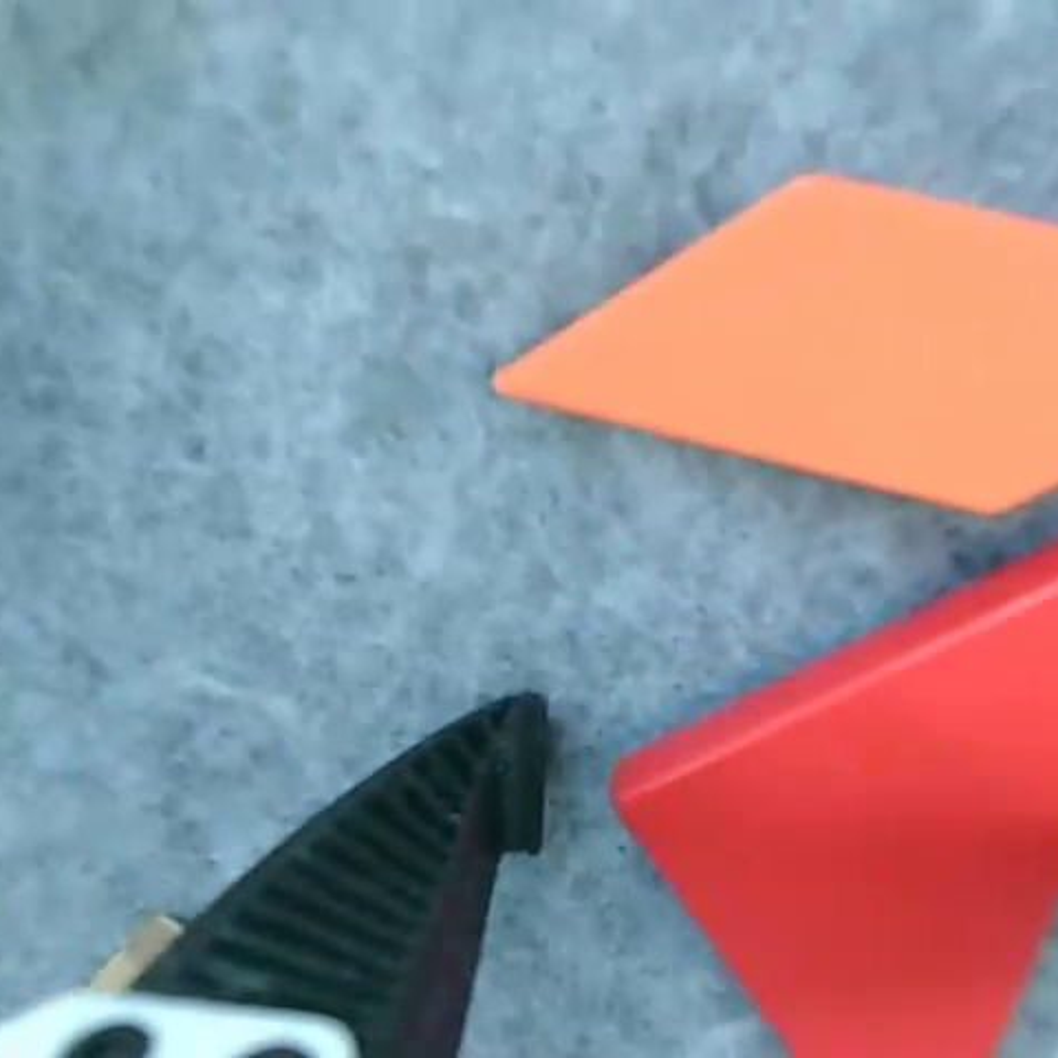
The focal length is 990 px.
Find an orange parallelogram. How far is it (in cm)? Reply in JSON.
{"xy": [915, 340], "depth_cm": 8.7}
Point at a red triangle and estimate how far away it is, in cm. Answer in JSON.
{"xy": [981, 730], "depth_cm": 9.7}
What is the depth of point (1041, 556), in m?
0.097
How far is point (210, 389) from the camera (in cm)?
10.7
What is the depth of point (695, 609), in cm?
10.8
